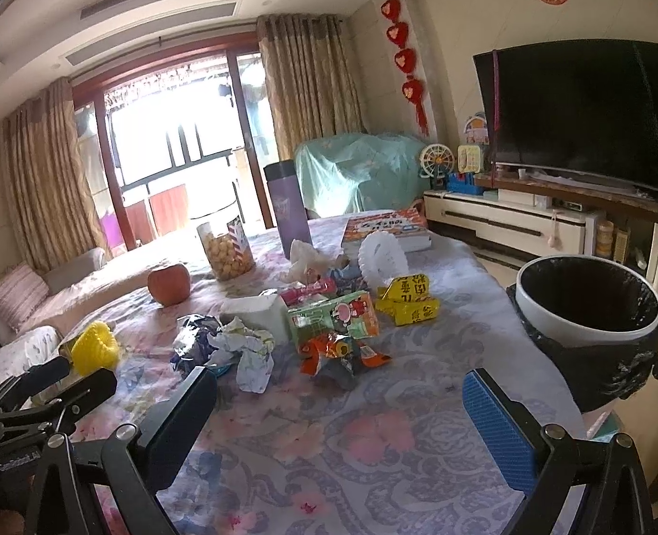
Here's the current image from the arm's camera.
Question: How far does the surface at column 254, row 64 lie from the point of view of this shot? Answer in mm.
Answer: 2222mm.

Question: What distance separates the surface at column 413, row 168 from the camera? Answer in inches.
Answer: 70.6in.

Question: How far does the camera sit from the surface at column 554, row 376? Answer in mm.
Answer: 175mm.

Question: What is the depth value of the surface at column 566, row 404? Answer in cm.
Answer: 14.9cm.

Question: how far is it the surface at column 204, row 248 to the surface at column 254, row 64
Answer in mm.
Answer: 2557mm.

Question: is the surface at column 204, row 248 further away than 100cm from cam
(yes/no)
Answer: No.

